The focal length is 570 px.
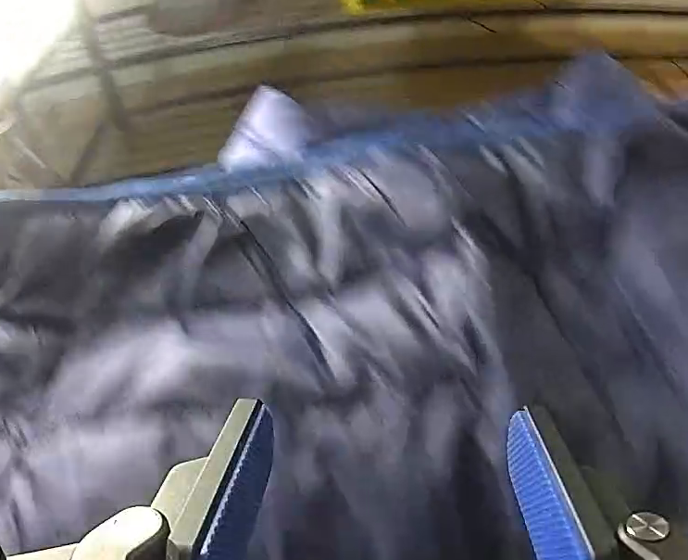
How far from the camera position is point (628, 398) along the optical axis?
0.160 meters

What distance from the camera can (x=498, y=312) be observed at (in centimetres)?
19.5

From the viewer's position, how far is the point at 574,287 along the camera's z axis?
0.197 meters

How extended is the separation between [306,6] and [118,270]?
636mm

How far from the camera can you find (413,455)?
16.1cm

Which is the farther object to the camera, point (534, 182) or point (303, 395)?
point (534, 182)

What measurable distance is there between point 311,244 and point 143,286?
0.074 meters

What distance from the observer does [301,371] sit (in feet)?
0.625

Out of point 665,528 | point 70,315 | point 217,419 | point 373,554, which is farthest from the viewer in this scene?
point 70,315

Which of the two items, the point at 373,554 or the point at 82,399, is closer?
the point at 373,554

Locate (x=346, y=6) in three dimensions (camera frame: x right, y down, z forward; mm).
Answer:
(1, -363, 701)

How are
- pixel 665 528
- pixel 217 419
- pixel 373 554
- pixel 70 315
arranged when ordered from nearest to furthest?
pixel 665 528 < pixel 373 554 < pixel 217 419 < pixel 70 315

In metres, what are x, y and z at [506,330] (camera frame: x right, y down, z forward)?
(0.055, 0.017, 0.189)

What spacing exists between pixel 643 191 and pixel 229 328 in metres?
0.182

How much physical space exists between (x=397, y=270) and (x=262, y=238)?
0.058 meters

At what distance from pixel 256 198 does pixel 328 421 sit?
11.0 centimetres

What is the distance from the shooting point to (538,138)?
25.2 cm

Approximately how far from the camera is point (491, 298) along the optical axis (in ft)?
0.658

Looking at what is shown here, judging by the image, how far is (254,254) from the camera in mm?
230

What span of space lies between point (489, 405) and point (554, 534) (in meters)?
0.087

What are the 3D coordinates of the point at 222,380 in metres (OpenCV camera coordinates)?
(-0.042, 0.034, 0.193)

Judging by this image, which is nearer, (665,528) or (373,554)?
(665,528)

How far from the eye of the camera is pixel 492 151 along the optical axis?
0.824 ft
